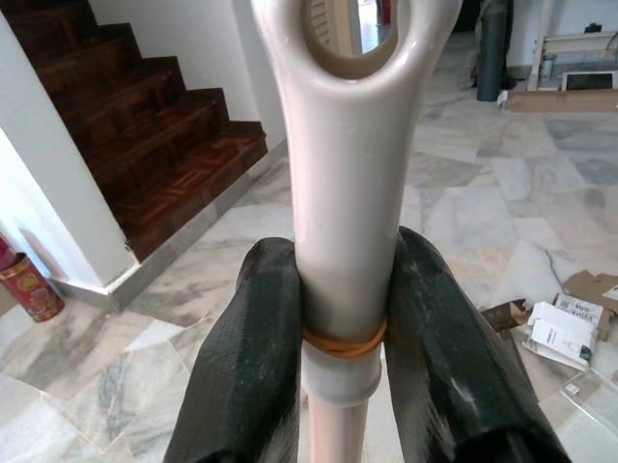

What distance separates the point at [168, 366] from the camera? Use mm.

1083 millimeters.

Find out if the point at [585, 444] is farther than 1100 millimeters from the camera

No.

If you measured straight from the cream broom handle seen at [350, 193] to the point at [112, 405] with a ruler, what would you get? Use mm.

1186 millimeters.

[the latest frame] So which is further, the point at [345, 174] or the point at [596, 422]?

The point at [596, 422].

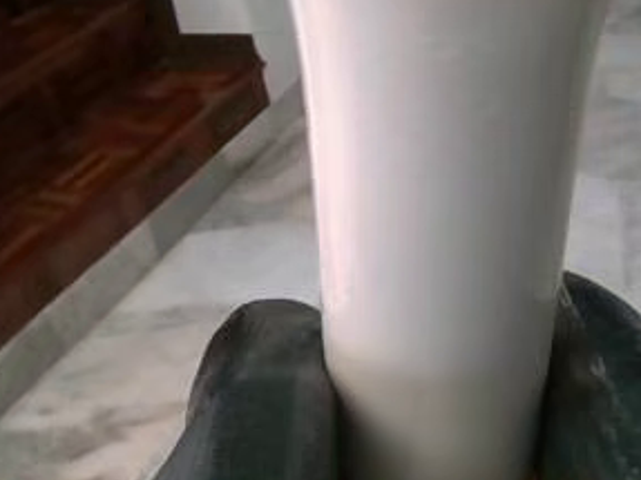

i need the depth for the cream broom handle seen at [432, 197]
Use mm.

65 millimeters.

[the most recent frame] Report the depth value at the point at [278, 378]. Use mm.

76 millimeters.

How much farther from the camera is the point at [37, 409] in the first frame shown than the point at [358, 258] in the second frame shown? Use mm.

983 millimeters.

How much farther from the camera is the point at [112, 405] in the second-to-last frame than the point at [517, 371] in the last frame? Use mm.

945 millimeters.

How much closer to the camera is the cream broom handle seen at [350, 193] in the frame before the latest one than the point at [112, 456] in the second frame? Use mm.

1215 millimeters.

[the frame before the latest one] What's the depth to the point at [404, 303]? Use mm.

74 millimeters.

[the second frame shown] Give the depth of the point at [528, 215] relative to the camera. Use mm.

67 millimeters.

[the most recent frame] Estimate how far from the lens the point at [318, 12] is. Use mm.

64 millimeters.

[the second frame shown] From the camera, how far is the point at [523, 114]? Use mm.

63 millimeters.

